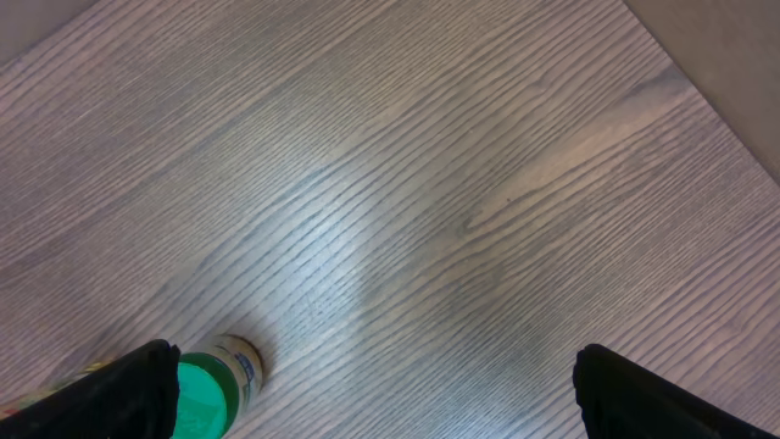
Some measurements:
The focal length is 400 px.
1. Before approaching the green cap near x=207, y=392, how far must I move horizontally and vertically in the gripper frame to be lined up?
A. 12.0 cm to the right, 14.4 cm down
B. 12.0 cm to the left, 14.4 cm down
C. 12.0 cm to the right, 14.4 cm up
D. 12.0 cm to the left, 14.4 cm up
B
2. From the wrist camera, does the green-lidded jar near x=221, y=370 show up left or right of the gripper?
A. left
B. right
A
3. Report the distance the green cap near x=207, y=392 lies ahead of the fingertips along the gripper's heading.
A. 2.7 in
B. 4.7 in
B
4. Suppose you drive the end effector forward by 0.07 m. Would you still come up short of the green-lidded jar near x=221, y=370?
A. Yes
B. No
A
